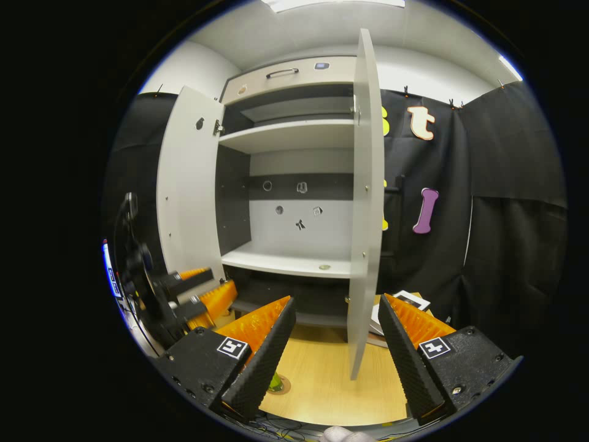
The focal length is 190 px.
Q: is the spot at 324,102 nearer to camera compared to the spot at 237,213
A: Yes
Q: Can you tell how far the spot at 432,209 is from the camera, in cm? No need to be exact.
A: About 85 centimeters
Q: Under 30 centimeters from the camera, the spot at 345,245?
A: No
Q: Is it more than 100 centimeters from the camera to the spot at 335,162?
A: No
Q: How far back from the lens is the spot at 231,266, in cm? No need to be exact.
A: About 73 centimeters
